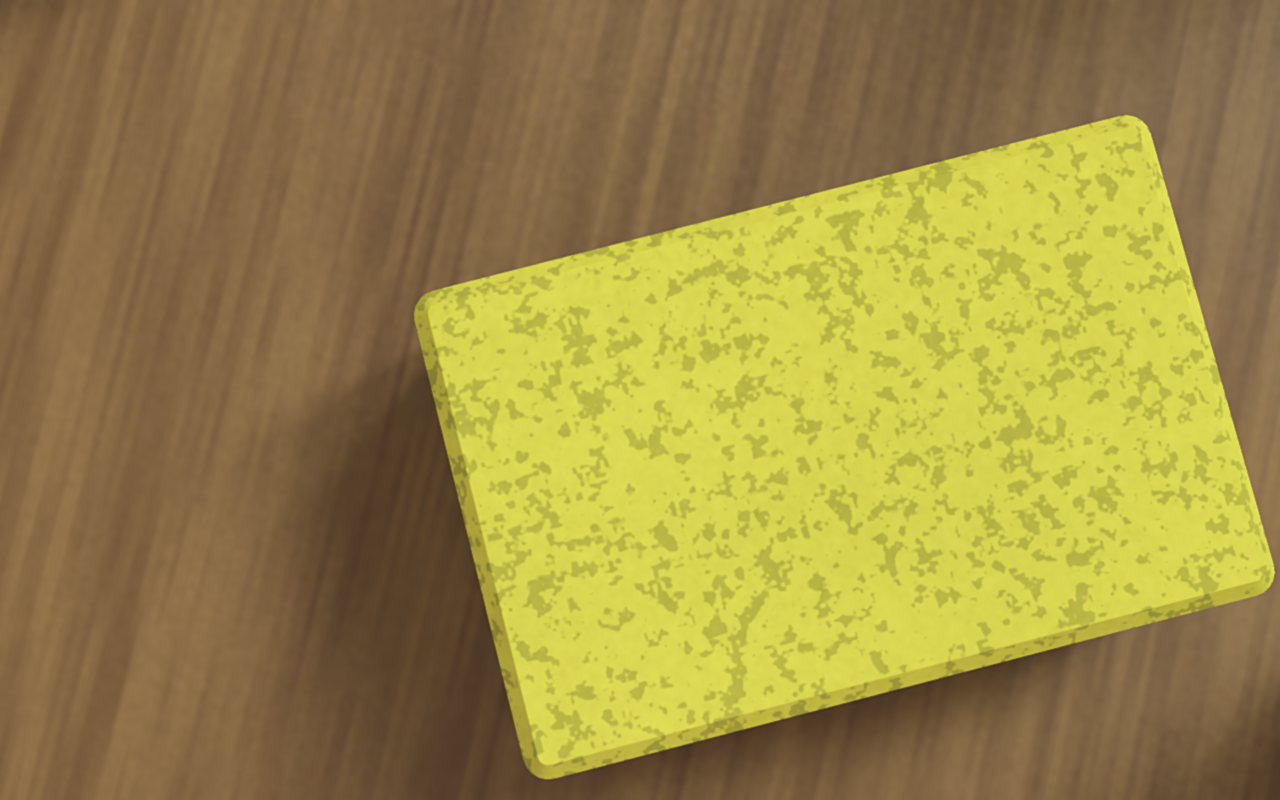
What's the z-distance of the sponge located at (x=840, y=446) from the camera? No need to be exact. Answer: Around 20 cm
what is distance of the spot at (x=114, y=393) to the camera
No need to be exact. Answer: Around 24 cm
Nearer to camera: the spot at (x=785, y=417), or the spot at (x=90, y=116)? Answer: The spot at (x=785, y=417)
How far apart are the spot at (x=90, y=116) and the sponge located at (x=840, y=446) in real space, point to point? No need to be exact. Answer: Around 13 cm
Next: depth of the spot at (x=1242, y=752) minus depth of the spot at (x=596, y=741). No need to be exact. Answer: Around 4 cm
